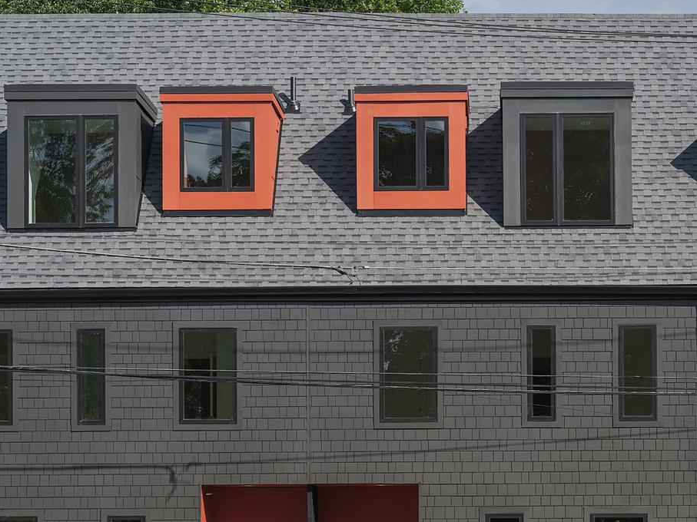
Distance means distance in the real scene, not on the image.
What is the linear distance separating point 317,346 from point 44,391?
15.1 ft

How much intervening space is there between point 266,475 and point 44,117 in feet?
23.9

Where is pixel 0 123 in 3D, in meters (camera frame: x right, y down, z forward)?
(-6.26, -2.47, 24.18)

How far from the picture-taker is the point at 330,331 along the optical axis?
71.5ft

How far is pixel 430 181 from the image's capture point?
890 inches

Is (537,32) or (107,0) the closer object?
(537,32)

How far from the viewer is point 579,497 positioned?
825 inches

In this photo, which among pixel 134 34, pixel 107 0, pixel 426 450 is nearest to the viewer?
pixel 426 450

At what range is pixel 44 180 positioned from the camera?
22988mm

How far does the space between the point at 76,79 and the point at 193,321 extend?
5.62m

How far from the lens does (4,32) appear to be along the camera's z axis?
2557 centimetres

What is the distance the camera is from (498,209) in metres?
22.4

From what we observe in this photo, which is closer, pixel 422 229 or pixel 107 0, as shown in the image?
pixel 422 229

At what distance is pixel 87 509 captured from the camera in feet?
71.2

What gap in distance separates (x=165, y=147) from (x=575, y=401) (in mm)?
8456

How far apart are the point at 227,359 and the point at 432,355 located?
347 cm

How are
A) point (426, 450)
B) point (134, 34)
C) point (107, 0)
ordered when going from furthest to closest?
point (107, 0), point (134, 34), point (426, 450)

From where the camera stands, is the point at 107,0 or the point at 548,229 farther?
the point at 107,0

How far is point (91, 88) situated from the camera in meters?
22.7

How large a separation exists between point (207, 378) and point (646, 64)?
10157 mm

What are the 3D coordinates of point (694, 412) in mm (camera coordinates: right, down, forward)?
(5829, 2558, 20922)

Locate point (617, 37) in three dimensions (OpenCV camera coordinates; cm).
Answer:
(523, -436, 2453)

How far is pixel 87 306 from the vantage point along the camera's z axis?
72.8ft
